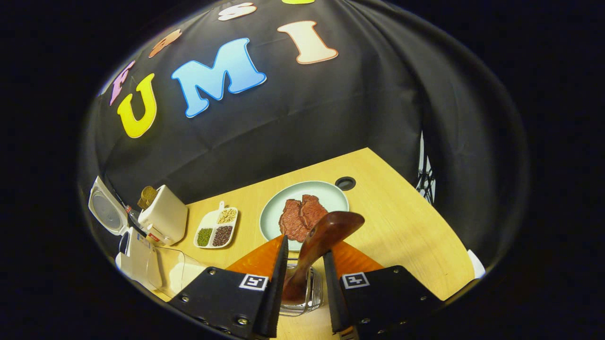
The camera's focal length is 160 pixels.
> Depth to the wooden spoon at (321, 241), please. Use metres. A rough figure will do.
0.09
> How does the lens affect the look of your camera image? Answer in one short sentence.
The fisheye lens curves the scene and leaves the corners black.
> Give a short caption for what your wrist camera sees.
Gripper holding a spoon near plated meat
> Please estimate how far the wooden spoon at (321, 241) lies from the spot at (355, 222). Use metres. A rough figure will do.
0.03
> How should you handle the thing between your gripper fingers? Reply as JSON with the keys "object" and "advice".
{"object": "wooden spoon", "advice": "Keep a firm grip on the handle and hold the bowl level to avoid spilling anything in it."}
